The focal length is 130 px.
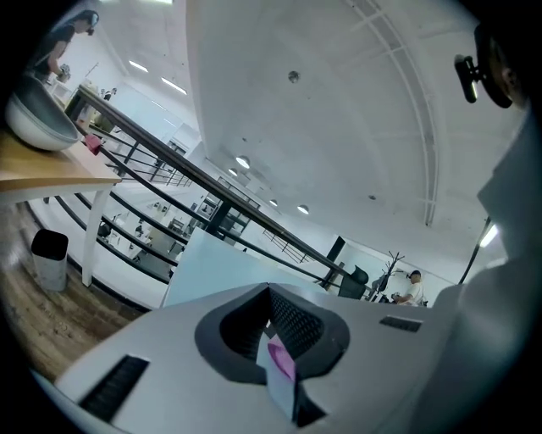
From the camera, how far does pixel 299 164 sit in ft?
12.846

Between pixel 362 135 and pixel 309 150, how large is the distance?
1.454 meters

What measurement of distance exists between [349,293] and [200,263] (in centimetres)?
171.8

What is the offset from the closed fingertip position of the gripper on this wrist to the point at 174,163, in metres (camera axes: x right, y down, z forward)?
(-0.551, -0.353, 0.469)

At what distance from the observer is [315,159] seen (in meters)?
3.401

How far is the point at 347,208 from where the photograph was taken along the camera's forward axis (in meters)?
3.971

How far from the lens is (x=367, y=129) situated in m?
1.916

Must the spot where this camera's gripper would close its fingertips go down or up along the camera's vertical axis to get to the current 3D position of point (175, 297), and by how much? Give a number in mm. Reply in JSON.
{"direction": "down", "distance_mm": 107}

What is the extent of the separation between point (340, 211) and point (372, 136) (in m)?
2.809

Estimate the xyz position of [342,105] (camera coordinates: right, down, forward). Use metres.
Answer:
(1.372, -2.165, 1.820)

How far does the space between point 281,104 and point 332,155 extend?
1.782 metres

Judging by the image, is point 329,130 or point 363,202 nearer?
point 329,130

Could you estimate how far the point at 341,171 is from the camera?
3134 mm

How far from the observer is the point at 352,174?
116.75 inches

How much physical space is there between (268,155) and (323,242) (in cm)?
423.1

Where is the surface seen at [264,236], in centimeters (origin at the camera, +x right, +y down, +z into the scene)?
(-41.6, 111.7, 738.8)

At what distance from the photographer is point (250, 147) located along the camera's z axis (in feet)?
14.512

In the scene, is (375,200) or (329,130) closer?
(329,130)

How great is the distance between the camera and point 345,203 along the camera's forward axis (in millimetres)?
3889

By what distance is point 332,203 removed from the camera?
4.328 m

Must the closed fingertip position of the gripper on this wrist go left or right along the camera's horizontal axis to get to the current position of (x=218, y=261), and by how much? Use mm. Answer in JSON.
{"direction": "left", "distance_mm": 215}

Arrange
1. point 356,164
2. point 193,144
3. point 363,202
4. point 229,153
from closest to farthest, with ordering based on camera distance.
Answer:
point 356,164 < point 363,202 < point 193,144 < point 229,153

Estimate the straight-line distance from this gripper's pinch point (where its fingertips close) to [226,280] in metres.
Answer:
0.349

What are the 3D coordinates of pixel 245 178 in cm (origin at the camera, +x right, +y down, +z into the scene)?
(-136.4, -198.0, 633.4)

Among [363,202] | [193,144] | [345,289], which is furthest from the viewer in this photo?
[193,144]

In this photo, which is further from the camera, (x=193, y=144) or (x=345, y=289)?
(x=193, y=144)

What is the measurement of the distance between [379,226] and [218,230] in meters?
4.820
